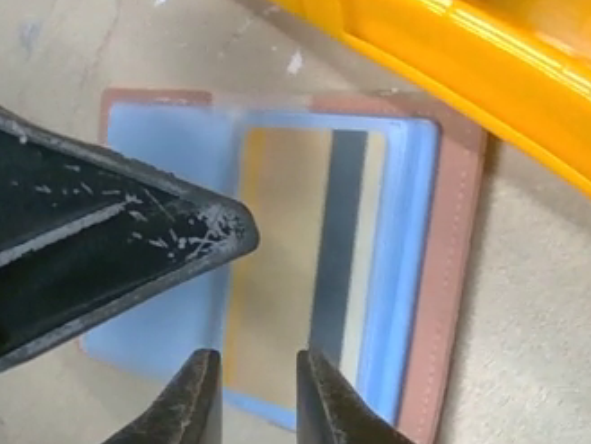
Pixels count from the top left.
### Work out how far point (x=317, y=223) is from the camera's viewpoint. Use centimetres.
23.8 centimetres.

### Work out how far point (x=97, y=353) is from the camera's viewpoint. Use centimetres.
30.4 centimetres.

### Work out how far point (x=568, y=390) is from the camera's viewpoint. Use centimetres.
19.6 centimetres.

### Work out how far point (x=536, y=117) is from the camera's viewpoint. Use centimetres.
17.0 centimetres.

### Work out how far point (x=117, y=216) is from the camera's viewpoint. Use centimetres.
19.4 centimetres.

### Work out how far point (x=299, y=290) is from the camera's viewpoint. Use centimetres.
24.0 centimetres.

